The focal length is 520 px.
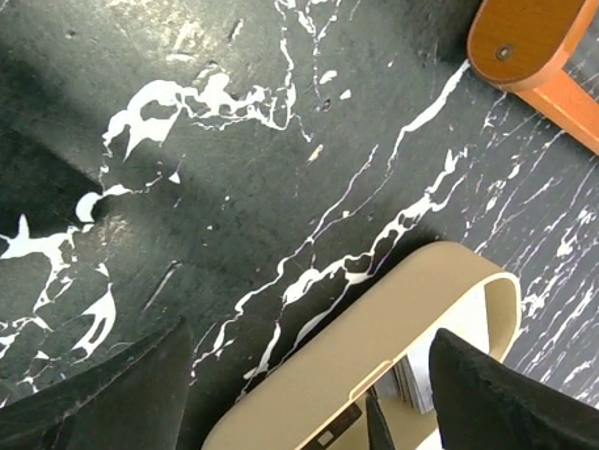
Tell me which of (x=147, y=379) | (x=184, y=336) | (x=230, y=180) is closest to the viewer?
(x=147, y=379)

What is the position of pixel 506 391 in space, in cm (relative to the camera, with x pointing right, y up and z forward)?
(3.7, -2.9, 8.7)

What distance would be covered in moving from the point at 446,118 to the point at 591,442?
0.192 metres

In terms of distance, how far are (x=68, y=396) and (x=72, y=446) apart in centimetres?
1.2

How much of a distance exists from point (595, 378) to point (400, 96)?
64.5cm

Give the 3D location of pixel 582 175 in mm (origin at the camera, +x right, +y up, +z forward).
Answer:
(191, 34, 343)

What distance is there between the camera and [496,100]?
0.814ft

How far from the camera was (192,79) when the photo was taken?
0.158 metres

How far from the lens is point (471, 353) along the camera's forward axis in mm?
110

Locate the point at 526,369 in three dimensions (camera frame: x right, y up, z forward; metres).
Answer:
(0.218, -0.138, 0.476)

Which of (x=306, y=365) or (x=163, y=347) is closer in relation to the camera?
(x=163, y=347)

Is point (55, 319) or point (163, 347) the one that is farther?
point (55, 319)

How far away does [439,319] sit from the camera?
0.742ft

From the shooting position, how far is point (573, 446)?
62 mm

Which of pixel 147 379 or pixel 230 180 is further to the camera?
pixel 230 180

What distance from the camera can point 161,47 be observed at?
149mm

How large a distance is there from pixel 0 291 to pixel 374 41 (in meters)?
0.149

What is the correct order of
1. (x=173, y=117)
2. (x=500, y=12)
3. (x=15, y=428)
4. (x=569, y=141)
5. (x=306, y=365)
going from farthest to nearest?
(x=569, y=141) → (x=306, y=365) → (x=500, y=12) → (x=173, y=117) → (x=15, y=428)

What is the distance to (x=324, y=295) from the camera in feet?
0.797

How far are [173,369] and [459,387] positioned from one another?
0.069 meters

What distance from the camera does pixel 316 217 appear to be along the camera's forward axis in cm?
21.5

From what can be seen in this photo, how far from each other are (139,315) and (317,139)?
0.303 ft

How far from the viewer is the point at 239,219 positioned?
0.631 feet
